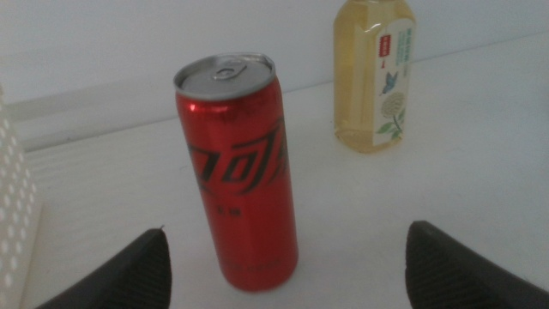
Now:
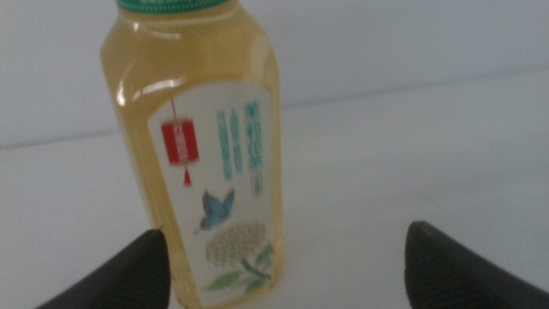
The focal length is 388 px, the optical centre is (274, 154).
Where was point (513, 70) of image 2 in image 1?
[494, 36]
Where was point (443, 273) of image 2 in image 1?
on the gripper
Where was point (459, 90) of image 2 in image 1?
[463, 51]
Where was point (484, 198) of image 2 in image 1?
[495, 95]
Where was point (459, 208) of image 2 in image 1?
[483, 100]
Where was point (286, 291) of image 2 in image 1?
[405, 142]
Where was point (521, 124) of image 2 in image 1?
[506, 63]
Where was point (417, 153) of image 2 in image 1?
[450, 82]
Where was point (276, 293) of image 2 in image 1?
[401, 143]
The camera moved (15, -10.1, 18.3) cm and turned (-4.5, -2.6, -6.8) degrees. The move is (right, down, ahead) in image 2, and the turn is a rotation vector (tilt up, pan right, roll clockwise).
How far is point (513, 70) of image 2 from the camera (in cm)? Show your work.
Same point in image 1: (494, 36)
Lens distortion: small
Without the rotation = (494, 36) rotated by (4.5, 2.6, 6.8) degrees = (539, 28)
Shift in y = 28 - 70 = -42 px
Pixels from centre = 28 - 154 = -126 px
Depth = (focal length * move down - pixels from centre * move ahead) / shift = (388 * (-10.1) - (-126) * 18.3) / (-42) = (-3918.8 - (-2305.8)) / (-42) = -1613 / (-42) = 38.4 cm
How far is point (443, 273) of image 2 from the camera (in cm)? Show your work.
Same point in image 1: it moves with the camera, so can't triangulate
Estimated depth ~ 9.5 cm
